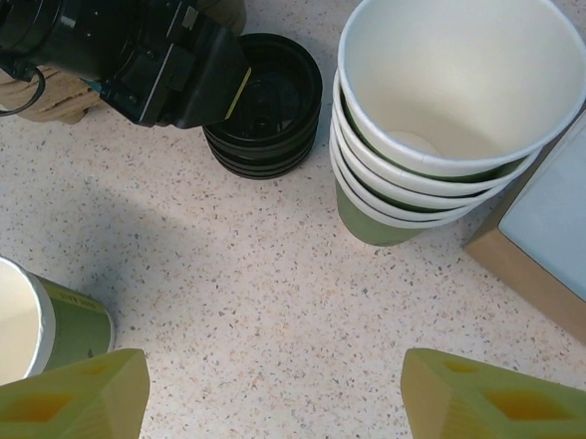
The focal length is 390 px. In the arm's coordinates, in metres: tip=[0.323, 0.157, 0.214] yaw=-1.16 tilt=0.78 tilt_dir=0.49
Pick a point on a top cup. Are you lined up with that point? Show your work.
Top cup: at (462, 72)
Spot straight below the gripper: (296, 358)
Gap right in the image ~ 0.086 m
Gap up in the image ~ 0.127 m
Image right, in the arm's axes = (cos(yaw), sin(yaw)) = (cos(-1.16), sin(-1.16)) = (0.399, -0.917)
Image up, in the arm's axes = (-sin(yaw), cos(yaw)) = (0.917, 0.399)
Move = gap right * image right + gap up * image up = 0.086 * (0.399, -0.917) + 0.127 * (0.917, 0.399) = (0.151, -0.028) m
Target = tip + move = (0.323, 0.157) + (0.151, -0.028) = (0.474, 0.129) m
Distance to move = sqrt(0.151**2 + (-0.028)**2) = 0.154 m
Lined up (within 0.02 m)? 0.154 >= 0.02, so no
